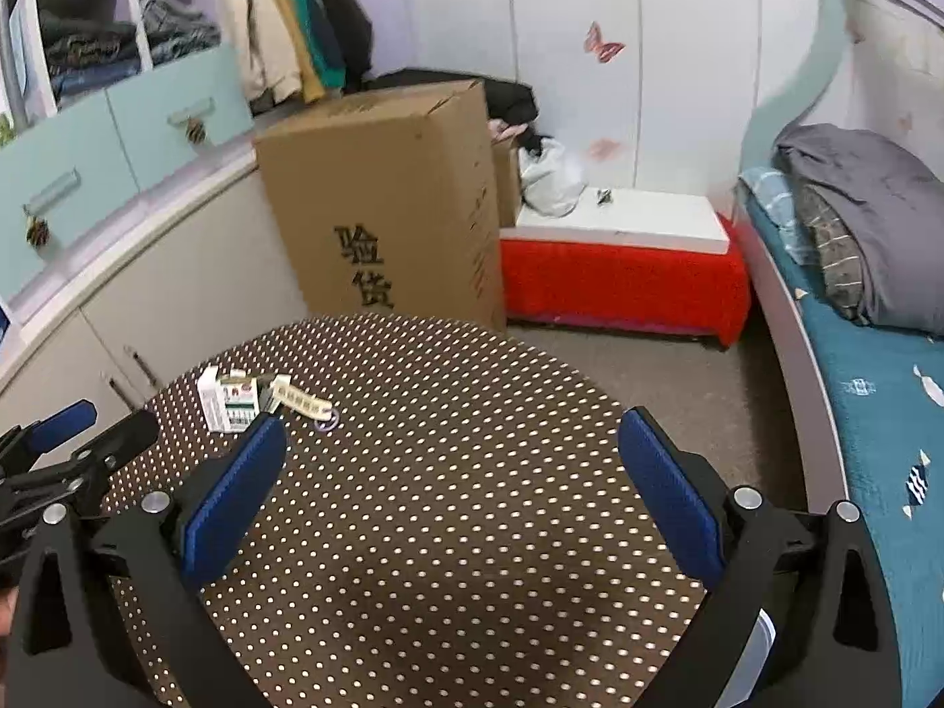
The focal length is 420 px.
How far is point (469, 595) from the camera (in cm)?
20.6
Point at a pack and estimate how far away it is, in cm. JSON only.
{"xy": [231, 399], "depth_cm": 31.9}
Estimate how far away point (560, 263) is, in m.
1.160
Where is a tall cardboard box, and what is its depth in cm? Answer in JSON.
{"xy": [396, 211], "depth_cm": 79.7}
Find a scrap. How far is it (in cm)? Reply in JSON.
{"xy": [299, 398], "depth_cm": 32.6}
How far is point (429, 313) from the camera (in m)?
0.944
